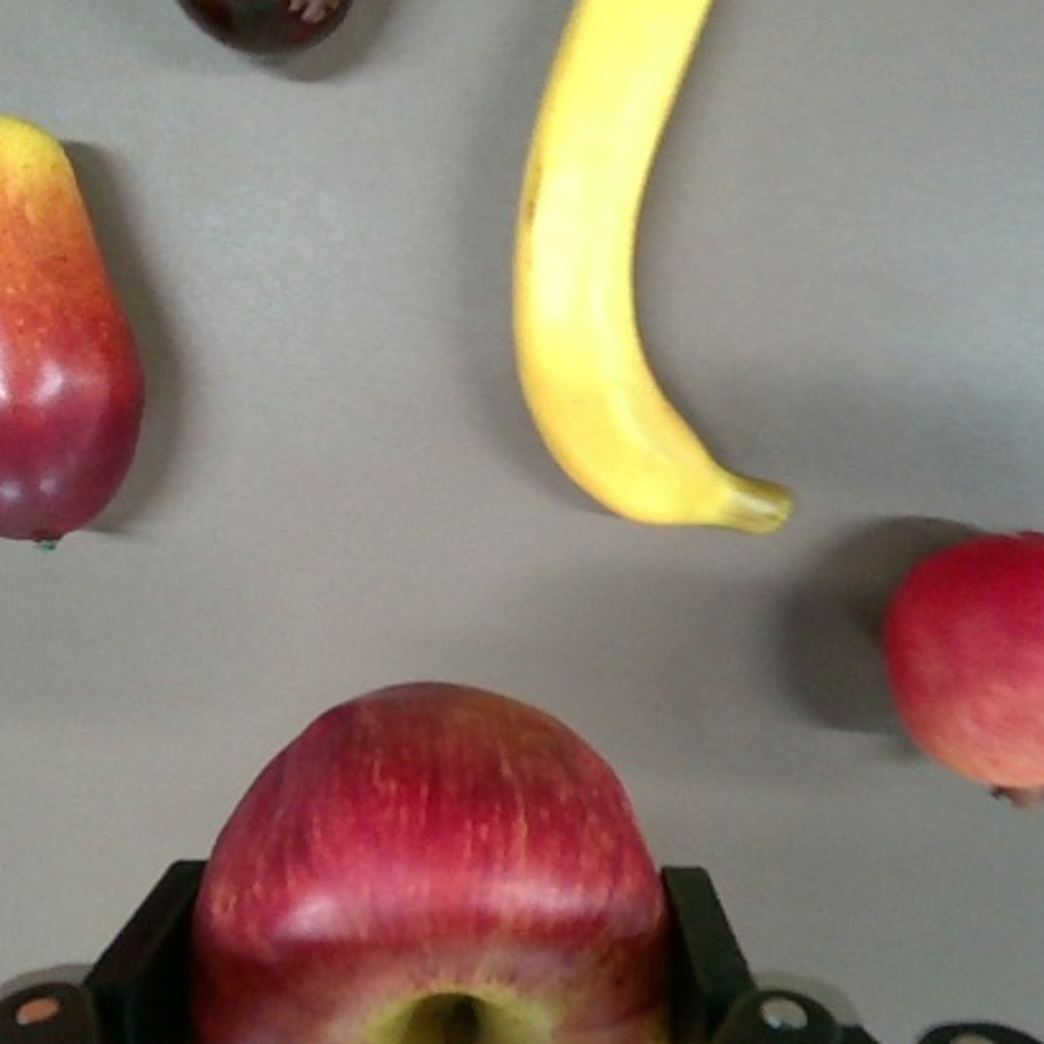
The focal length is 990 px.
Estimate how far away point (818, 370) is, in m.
0.32
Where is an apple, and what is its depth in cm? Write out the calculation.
Position in the image: (431, 928)
Edge pixels: (194, 923), (668, 923)
Size in the image = 668 - 194 = 474 px
True size ~ 6.4 cm
Distance = focal length * true size / size in the image = 990 * 6.4 / 474 = 13.4 cm
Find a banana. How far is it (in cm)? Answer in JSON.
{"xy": [602, 411], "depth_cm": 29.2}
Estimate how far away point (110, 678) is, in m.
0.35
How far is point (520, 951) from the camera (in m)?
0.12
